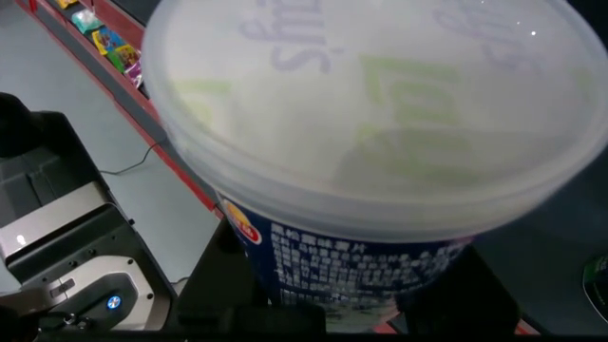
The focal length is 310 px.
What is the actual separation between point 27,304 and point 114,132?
1359mm

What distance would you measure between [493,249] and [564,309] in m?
0.058

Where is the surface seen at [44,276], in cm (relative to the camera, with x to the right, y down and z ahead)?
(-35.2, 14.2, 43.1)

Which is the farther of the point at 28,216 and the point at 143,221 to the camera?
the point at 143,221

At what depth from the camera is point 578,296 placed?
23.4 cm

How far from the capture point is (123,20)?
19.35 inches

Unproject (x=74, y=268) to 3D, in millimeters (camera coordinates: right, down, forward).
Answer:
(-313, 131, 433)

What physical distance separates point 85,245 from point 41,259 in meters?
0.055

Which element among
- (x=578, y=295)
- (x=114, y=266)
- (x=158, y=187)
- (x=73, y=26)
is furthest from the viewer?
(x=158, y=187)

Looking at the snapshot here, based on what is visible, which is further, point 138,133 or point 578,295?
point 138,133

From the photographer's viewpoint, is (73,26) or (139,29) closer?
(139,29)

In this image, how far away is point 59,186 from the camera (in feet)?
1.581

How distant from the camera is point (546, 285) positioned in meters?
0.239

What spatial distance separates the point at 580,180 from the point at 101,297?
560mm

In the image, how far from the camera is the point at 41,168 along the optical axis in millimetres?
499

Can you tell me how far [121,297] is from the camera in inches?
16.30

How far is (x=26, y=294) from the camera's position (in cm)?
40.3

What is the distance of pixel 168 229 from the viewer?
1.305 m

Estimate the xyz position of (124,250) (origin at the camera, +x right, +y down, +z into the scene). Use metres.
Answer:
(-0.250, 0.109, 0.444)

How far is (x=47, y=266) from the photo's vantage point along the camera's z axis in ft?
1.438

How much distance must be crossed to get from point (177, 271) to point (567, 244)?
1.236 metres

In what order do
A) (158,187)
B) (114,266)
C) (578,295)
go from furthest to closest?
(158,187) > (114,266) > (578,295)

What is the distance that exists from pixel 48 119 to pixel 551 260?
0.732 meters
